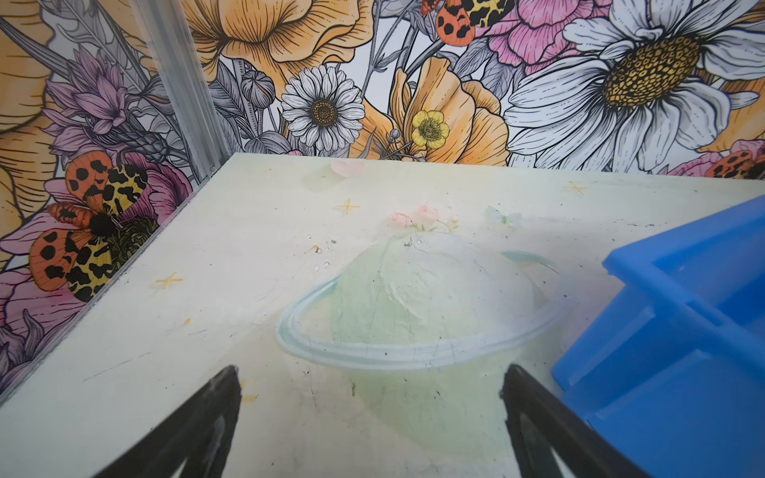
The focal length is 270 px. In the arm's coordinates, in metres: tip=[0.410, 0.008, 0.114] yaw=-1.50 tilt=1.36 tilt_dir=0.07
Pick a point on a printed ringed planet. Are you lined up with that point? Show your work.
Printed ringed planet: pixel (413, 323)
Going straight down, the gripper lands at: (367, 467)
Error right in the picture ~ 0.037 m
Error up in the picture ~ 0.089 m
Picture right, in the arm's axes = (cos(yaw), sin(yaw)) = (cos(-1.50), sin(-1.50)) = (0.071, -0.997)
Picture up, in the arm's axes = (-sin(yaw), cos(yaw)) = (0.997, 0.071)
Move = error right * picture right + error up * picture up = 0.037 * (0.071, -0.997) + 0.089 * (0.997, 0.071) = (0.091, -0.031) m
Goal = tip + move = (0.410, 0.008) + (0.091, -0.031) = (0.501, -0.023) m
Distance to move = sqrt(0.091**2 + (-0.031)**2) = 0.096 m
Lined up (within 0.02 m)? 0.096 >= 0.02, so no
